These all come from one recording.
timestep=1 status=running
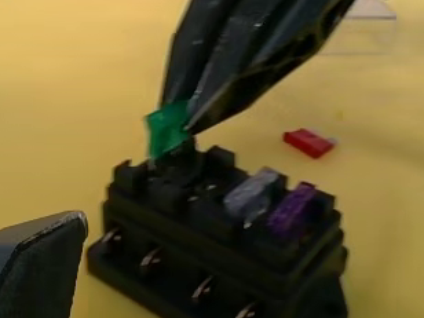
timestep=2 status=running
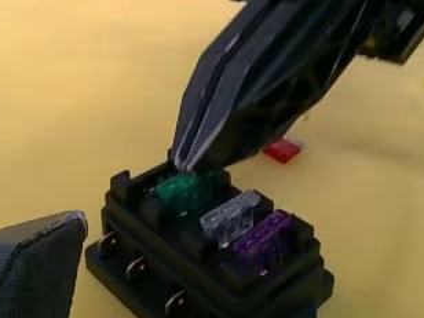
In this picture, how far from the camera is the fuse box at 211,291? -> 14.3 cm
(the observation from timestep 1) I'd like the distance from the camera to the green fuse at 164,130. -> 14.3 cm
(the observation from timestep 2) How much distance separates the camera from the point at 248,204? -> 15.0 cm
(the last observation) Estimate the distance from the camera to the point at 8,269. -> 7.1 cm
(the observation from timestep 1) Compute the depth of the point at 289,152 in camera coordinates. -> 22.7 cm
